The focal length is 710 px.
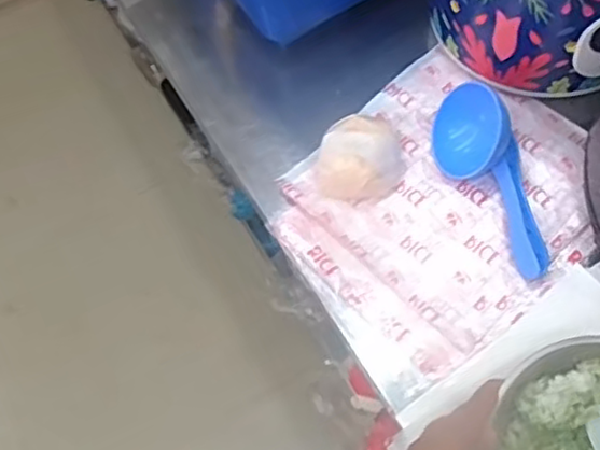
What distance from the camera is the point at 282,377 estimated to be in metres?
1.627

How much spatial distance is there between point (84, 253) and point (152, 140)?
34.0cm

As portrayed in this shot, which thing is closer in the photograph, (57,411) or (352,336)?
(352,336)

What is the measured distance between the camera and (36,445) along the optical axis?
1648mm

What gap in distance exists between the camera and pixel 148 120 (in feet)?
6.455

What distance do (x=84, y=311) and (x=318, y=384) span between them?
71.1 cm

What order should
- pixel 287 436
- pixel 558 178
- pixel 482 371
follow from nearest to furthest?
pixel 482 371, pixel 558 178, pixel 287 436

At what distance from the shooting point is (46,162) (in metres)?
1.981

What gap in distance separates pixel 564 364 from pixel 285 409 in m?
1.082

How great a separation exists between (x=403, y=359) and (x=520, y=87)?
12.60 inches

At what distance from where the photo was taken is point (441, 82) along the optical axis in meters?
0.795

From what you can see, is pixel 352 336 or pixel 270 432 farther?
pixel 270 432

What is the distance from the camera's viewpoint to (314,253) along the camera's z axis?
70.6cm

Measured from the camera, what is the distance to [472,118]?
0.726 metres

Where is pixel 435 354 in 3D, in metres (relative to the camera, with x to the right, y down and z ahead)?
(0.125, 0.118, 0.655)

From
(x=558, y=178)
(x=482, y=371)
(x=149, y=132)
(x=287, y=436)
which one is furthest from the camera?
(x=149, y=132)

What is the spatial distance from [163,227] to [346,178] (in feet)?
4.101

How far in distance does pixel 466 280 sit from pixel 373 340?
0.347ft

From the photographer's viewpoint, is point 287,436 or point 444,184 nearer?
point 444,184

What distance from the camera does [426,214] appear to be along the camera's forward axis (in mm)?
713

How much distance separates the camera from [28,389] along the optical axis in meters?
1.726

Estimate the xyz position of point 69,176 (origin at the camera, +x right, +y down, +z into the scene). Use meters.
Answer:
(-0.608, -0.134, 1.945)

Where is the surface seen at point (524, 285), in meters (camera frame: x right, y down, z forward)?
(0.214, 0.058, 0.670)
